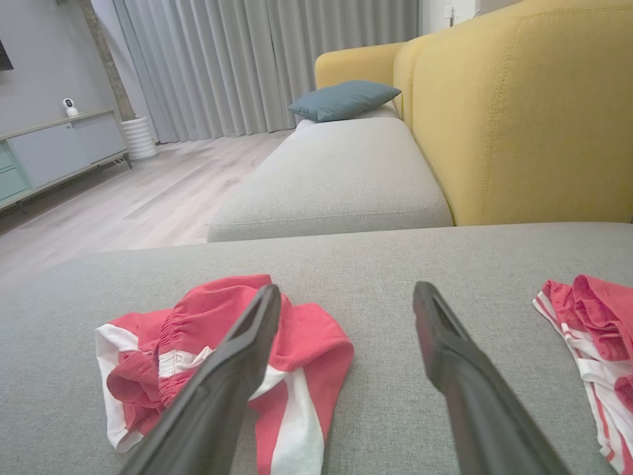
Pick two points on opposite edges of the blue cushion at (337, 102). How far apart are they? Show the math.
Real size ≈ 53.3 cm
Edge pixels: (297, 114), (393, 87)
Size in the image = √((393 − 297)² + (114 − 87)²) = 100 px
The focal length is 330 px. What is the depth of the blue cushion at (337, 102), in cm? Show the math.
Depth = focal length × real size ÷ size in the image = 330 × 53.3 ÷ 100 = 175.9 cm
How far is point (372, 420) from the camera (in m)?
0.253
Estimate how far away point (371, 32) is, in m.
3.178
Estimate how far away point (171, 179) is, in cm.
244.1
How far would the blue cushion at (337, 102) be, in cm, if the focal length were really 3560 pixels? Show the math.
Depth = focal length × real size ÷ size in the image = 3560 × 53.3 ÷ 100 = 1897.5 cm
